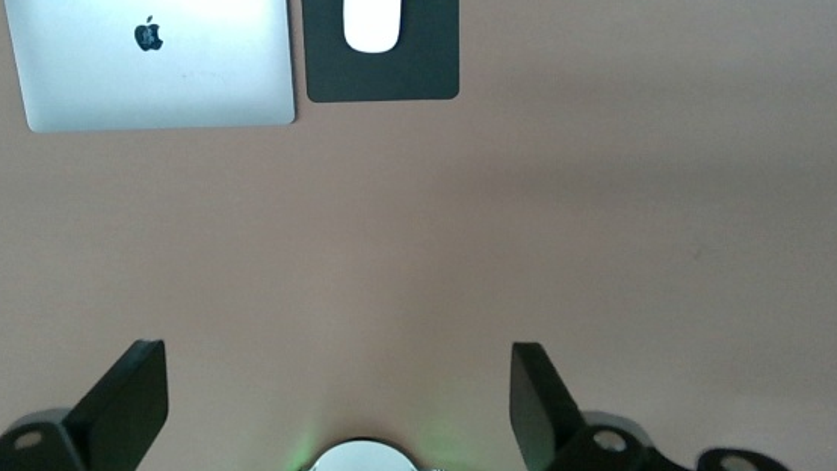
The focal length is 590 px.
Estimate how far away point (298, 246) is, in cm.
68.0
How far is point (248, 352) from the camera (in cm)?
71.7
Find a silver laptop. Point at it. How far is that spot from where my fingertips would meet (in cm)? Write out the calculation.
Where the fingertips would meet: at (338, 372), depth: about 16.4 cm
Silver laptop: at (147, 27), depth: about 62.1 cm
Ahead = object depth - fingertip depth = 62.1 - 16.4 = 45.7 cm
Right of the fingertips: about -23.2 cm
Down from the fingertips: about -19.4 cm
Straight-line distance = sqrt(ahead^2 + right^2 + down^2) = sqrt(45.7^2 + (-23.2)^2 + (-19.4)^2) = 54.8 cm
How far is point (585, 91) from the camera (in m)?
0.622
